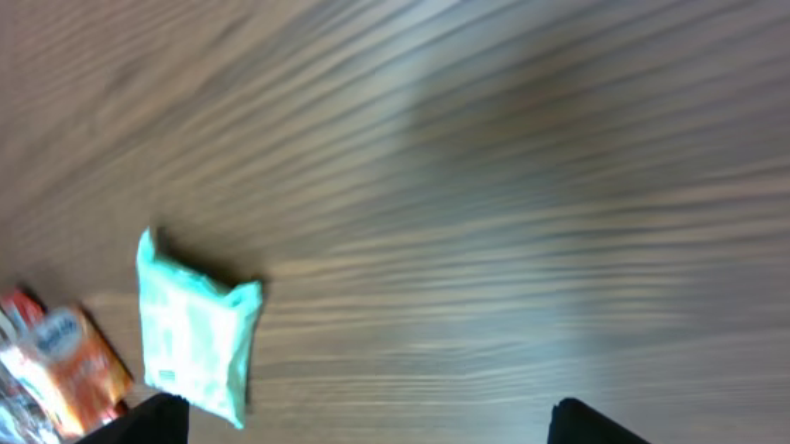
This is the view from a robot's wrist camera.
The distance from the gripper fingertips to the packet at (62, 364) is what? 292 millimetres
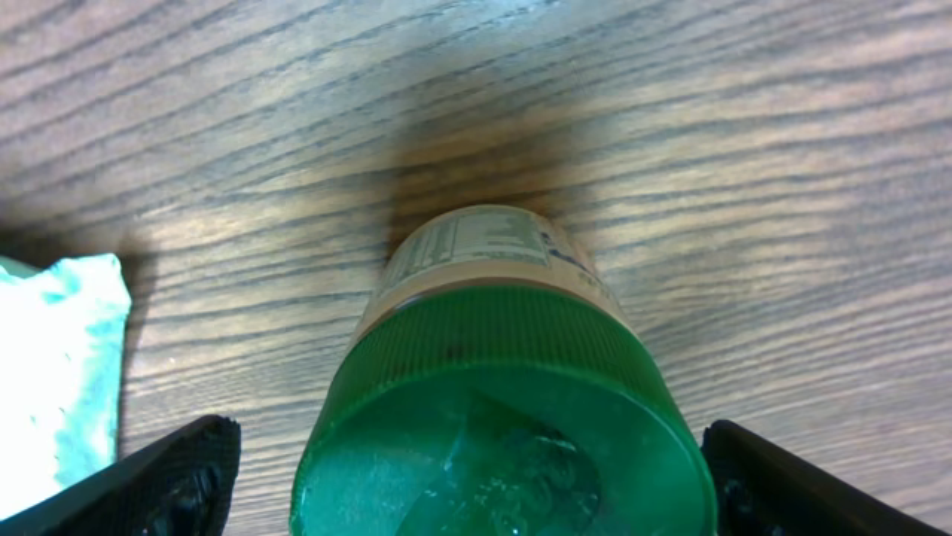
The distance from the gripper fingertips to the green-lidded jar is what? 30 millimetres
